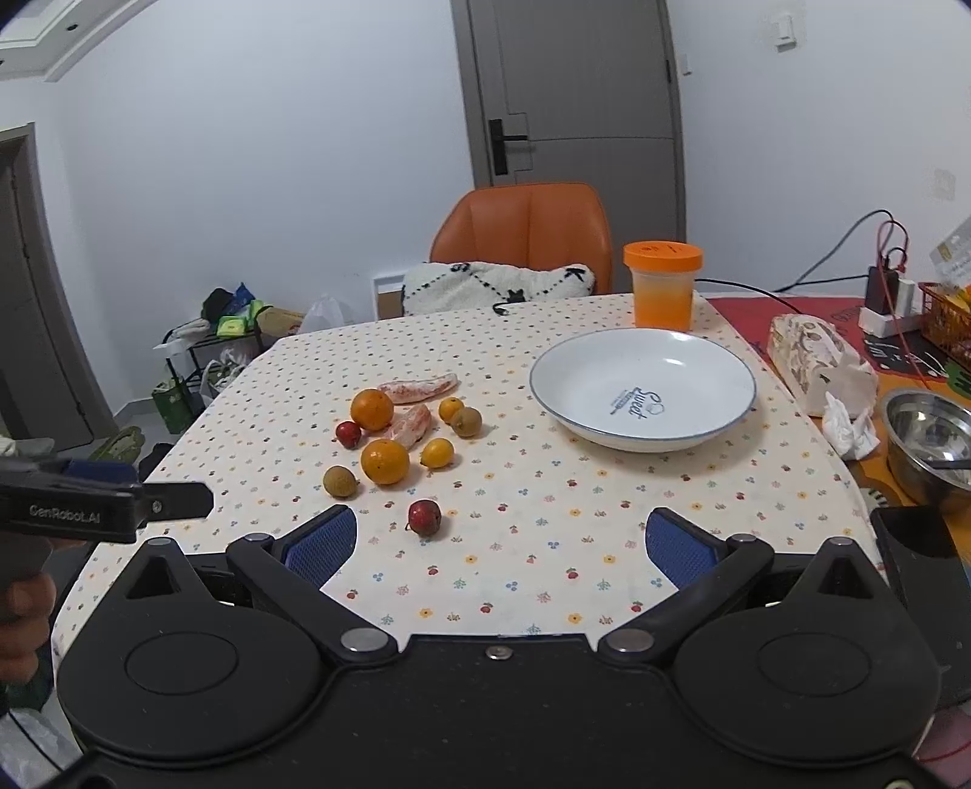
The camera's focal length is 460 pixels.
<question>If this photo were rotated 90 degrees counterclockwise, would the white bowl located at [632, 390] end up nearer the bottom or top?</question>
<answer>Top.</answer>
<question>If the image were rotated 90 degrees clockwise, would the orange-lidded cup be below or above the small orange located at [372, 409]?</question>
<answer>Below.</answer>
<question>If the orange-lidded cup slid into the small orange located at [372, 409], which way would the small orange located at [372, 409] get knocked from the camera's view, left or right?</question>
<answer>Left.</answer>
